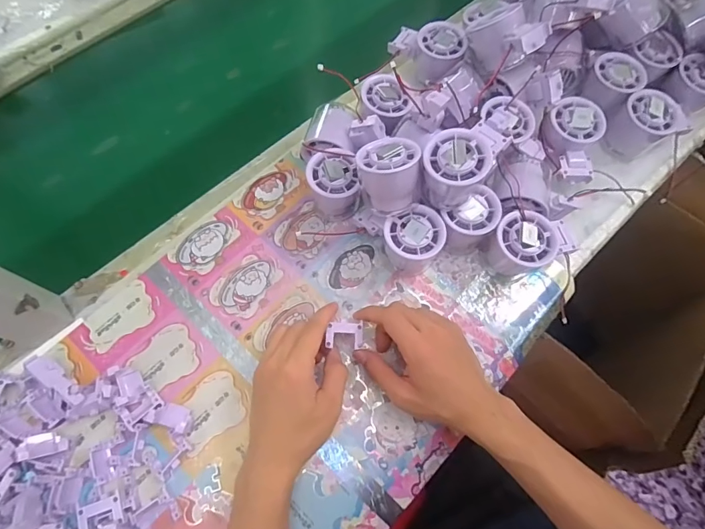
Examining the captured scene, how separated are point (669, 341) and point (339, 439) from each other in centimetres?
68.1

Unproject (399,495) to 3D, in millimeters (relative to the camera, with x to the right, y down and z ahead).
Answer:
(42, 212, 385)

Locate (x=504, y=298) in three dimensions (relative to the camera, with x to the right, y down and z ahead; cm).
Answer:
(15.7, 3.6, 44.8)

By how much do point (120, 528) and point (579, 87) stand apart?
2.164 ft

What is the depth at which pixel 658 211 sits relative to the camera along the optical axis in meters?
0.727

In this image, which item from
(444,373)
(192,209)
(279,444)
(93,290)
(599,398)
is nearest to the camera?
(279,444)

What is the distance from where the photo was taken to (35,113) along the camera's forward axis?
0.554m

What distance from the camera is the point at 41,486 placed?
0.346 metres

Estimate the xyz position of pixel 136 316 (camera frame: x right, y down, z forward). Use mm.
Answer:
(-215, 52, 407)

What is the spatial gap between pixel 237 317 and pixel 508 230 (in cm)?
28.1

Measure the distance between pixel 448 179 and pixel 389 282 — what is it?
0.124 meters

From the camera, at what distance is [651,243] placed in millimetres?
747

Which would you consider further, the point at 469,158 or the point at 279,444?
the point at 469,158

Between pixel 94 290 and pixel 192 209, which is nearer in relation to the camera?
pixel 94 290

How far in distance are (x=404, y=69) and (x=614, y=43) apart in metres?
0.246

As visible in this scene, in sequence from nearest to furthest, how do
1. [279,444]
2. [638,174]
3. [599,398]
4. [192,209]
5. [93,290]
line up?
[279,444]
[93,290]
[192,209]
[638,174]
[599,398]

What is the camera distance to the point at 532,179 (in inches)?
17.87

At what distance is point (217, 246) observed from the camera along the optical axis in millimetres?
443

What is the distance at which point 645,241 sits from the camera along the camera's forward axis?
0.753m

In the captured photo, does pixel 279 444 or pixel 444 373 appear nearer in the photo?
pixel 279 444

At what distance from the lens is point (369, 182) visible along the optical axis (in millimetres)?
396

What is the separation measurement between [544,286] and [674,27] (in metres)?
0.350

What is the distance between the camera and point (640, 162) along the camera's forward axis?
0.521 m
